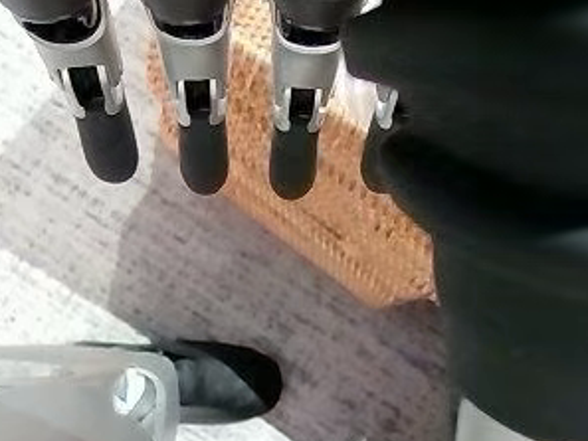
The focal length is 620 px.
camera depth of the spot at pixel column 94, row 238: 52.3 centimeters.
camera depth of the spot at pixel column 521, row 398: 6.4 centimeters.
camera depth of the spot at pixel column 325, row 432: 54.0 centimeters.
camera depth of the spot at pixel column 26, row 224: 50.9 centimeters.
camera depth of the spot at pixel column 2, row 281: 49.2 centimeters.
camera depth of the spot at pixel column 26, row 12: 11.3 centimeters.
